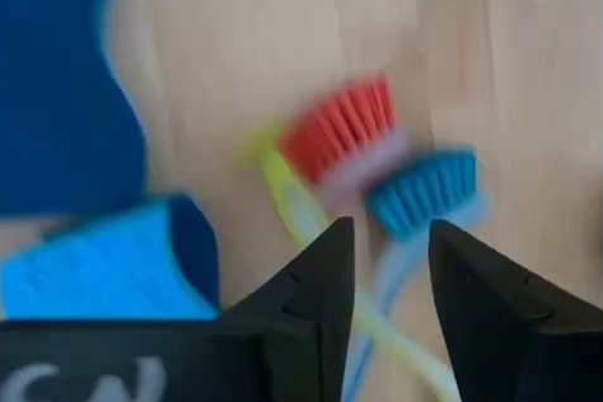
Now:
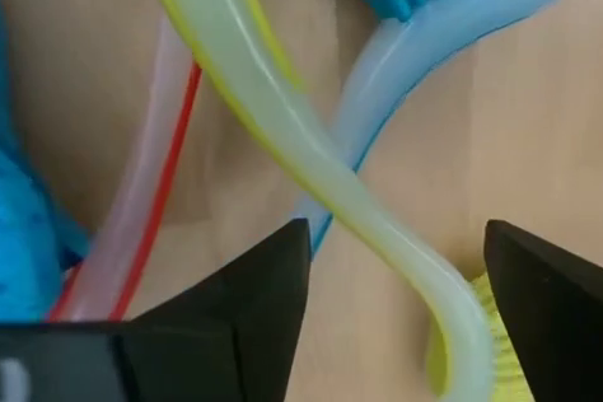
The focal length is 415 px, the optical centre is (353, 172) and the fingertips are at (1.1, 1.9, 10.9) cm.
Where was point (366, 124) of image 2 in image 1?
[392, 290]
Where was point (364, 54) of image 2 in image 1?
[384, 251]
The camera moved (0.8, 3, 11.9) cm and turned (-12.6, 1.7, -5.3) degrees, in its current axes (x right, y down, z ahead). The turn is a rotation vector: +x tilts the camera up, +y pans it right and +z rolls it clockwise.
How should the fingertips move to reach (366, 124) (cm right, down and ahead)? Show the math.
Same point in image 1: (392, 290)
Lens distortion: small
Corrected for the turn = (392, 290) rotated by (12.6, -1.7, 5.3) degrees = (372, 198)
Shift in y = 198 - 124 = 74 px
Pixels from centre = 198 - 172 = 26 px
Depth = (focal length · move down - pixels from centre · move ahead) / shift = (415 · 3 - 26 · 11.9) / 74 = (1245 - 309.4) / 74 = 935.6 / 74 = 12.6 cm
Right of the camera = (x - centre x) · depth / focal length = (366 - 353) · 12.6 / 415 = 0.4 cm
Down from the camera = (y - centre y) · depth / focal length = (124 - 172) · 12.6 / 415 = -1.5 cm
Offset = (right, down, depth) - fingertips = (0.4, -1.5, 12.6) - (1.1, 1.9, 10.9) = (-0.7, -3.4, 1.7) cm
Is that point where the fingertips would close? no
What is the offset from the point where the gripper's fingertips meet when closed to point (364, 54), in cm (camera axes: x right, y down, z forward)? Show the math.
Same point in image 1: (384, 251)
Lens distortion: small
Corrected for the turn = (384, 251) rotated by (12.6, -1.7, 5.3) degrees = (368, 161)
Shift in y = 161 - 54 = 107 px
Pixels from centre = 161 - 172 = -11 px
Depth = (focal length · move down - pixels from centre · move ahead) / shift = (415 · 3 - (-11) · 11.9) / 107 = (1245 - (-130.9)) / 107 = 1375.9 / 107 = 12.9 cm
Right of the camera = (x - centre x) · depth / focal length = (364 - 353) · 12.9 / 415 = 0.3 cm
Down from the camera = (y - centre y) · depth / focal length = (54 - 172) · 12.9 / 415 = -3.7 cm
Offset = (right, down, depth) - fingertips = (0.3, -3.7, 12.9) - (1.1, 1.9, 10.9) = (-0.8, -5.6, 2.0) cm
Is that point where the fingertips would close? no
